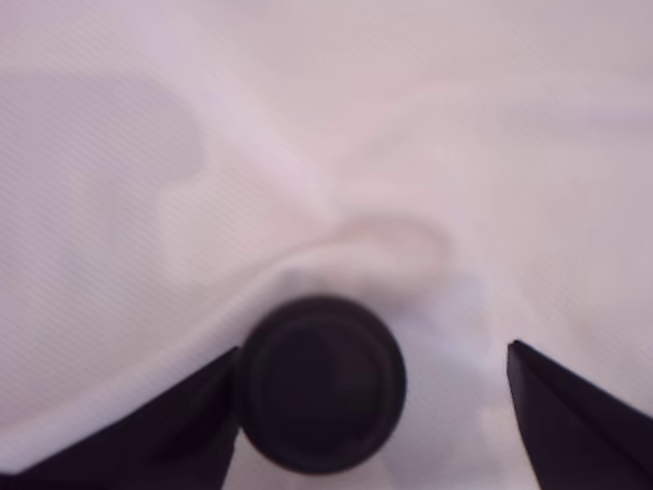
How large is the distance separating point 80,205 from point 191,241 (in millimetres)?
32

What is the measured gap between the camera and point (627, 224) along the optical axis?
0.176 metres

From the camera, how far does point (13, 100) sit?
0.161m

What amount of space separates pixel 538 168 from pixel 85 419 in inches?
5.96

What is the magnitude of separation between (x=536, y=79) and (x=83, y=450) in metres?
0.157

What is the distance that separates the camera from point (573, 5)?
175mm

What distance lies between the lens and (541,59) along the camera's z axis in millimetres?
174

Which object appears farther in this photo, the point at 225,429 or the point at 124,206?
the point at 124,206

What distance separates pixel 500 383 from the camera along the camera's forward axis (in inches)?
6.71

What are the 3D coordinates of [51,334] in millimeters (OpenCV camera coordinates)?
(-75, 24, 161)

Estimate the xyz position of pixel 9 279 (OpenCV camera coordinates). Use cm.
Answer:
(-8.7, 0.9, 16.0)

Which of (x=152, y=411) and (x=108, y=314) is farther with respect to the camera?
(x=108, y=314)

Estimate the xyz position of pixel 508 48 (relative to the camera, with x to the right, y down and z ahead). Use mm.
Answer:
(57, -62, 173)

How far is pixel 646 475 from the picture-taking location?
0.076 meters

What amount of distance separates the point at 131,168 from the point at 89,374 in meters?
0.058

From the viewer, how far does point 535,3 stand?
6.86 inches

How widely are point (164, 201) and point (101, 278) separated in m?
0.027

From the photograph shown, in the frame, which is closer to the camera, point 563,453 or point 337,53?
point 563,453

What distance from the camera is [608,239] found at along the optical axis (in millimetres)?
176

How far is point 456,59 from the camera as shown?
0.172 m
